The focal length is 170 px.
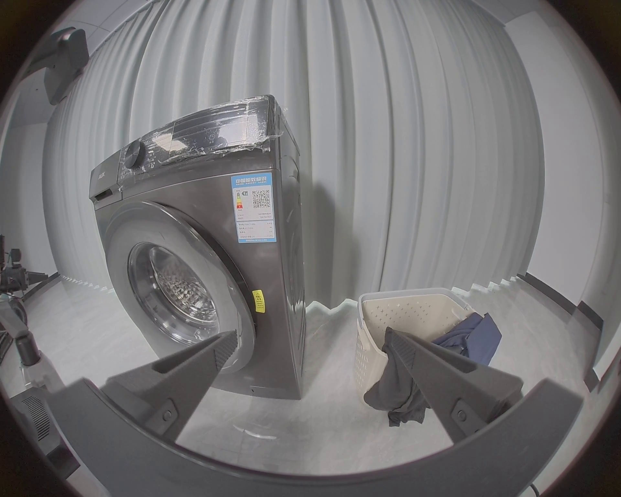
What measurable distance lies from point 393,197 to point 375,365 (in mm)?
769

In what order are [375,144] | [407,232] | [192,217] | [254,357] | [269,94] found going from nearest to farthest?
1. [269,94]
2. [192,217]
3. [254,357]
4. [375,144]
5. [407,232]

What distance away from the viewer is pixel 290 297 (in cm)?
34.2

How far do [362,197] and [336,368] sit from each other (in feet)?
2.596

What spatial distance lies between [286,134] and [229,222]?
0.680 ft

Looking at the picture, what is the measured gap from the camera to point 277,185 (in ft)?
0.808

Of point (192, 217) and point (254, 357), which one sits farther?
point (254, 357)

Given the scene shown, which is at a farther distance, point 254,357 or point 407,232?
point 407,232

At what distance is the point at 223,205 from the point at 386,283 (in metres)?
0.970

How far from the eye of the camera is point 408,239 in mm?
807

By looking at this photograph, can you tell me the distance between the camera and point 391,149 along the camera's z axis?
664 mm

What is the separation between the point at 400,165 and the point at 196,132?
857 mm

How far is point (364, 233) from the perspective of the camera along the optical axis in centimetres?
84.9

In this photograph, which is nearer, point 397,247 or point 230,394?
point 230,394

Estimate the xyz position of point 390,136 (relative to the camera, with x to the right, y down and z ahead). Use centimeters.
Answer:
(36.0, -50.8, 63.3)

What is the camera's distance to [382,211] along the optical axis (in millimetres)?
757

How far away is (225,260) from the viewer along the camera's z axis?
10.74 inches

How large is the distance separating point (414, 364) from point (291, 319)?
0.309 meters

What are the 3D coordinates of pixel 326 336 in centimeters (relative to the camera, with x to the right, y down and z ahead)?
(7.7, 44.1, 78.2)

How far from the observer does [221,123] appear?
0.204 metres

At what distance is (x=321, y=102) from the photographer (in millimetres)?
625

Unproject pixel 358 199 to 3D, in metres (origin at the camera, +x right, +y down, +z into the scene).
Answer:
(0.241, -0.248, 0.816)

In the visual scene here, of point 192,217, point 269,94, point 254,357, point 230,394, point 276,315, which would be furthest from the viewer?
point 230,394
